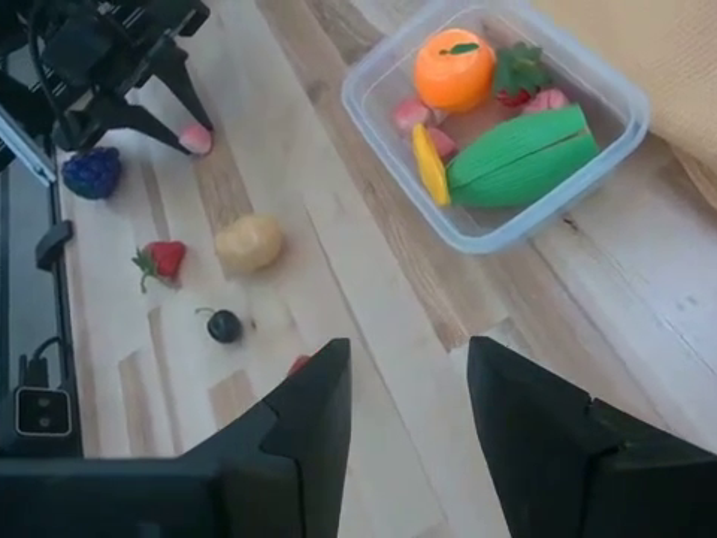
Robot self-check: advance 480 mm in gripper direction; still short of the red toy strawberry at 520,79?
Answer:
no
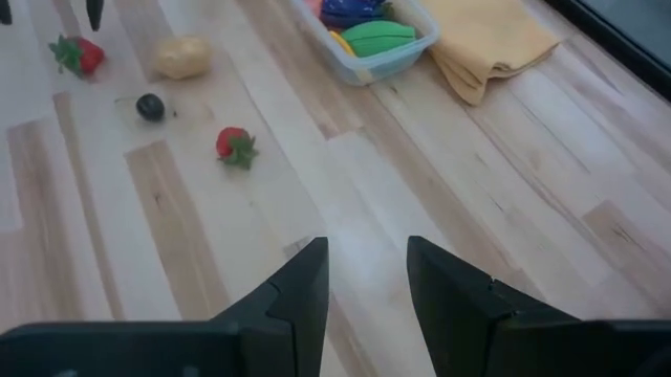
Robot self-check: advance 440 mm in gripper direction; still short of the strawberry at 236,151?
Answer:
no
